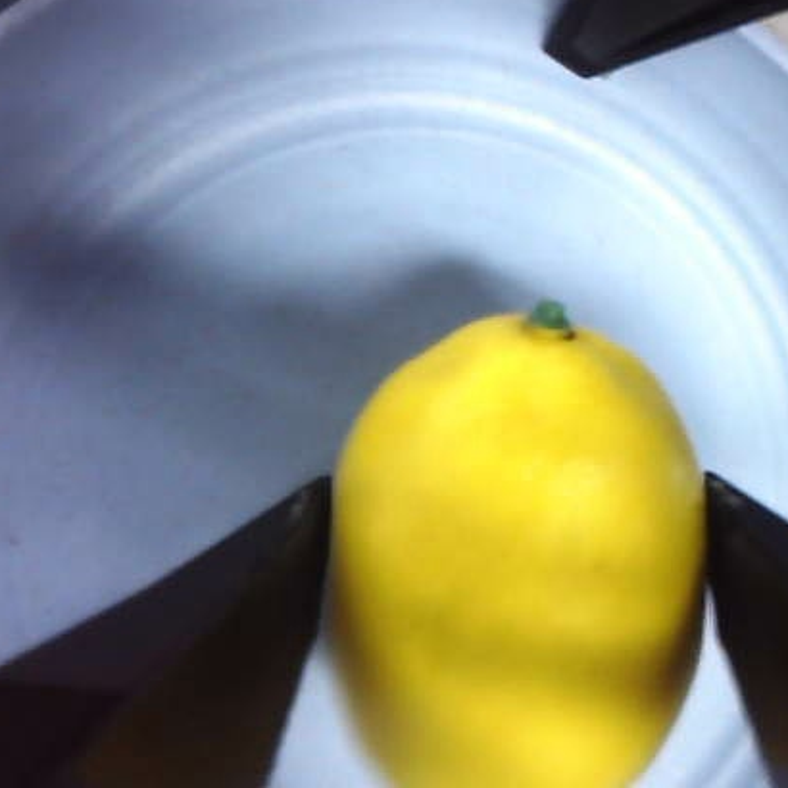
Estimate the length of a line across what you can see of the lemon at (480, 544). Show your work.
Actual size ≈ 5.1 cm
Edge pixels: (333, 544), (704, 544)
Size in the image = 704 - 333 = 371 px
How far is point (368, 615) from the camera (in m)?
0.116
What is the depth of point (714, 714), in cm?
22.5
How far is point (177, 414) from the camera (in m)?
0.188
